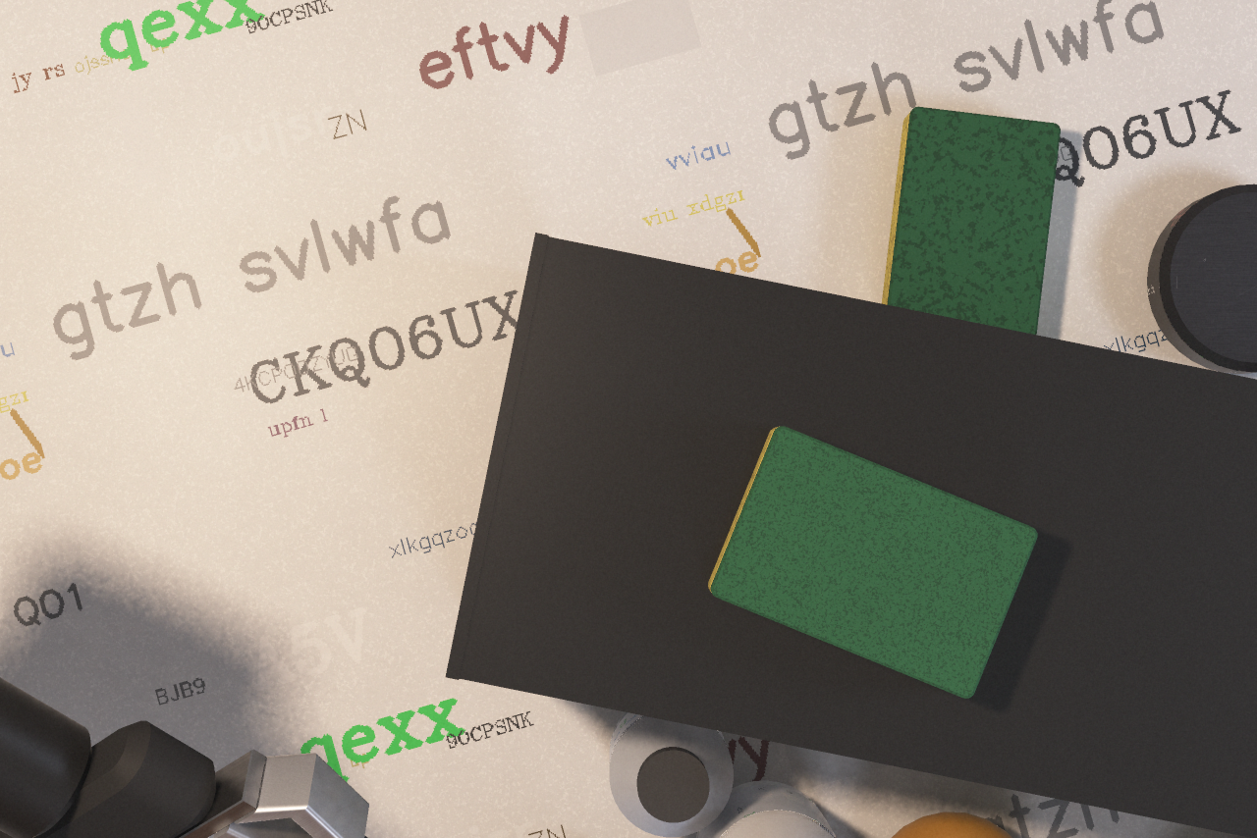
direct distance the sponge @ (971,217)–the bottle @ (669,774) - 11.5 inches
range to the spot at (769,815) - 42.1 inches
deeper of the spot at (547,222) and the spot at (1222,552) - The spot at (547,222)
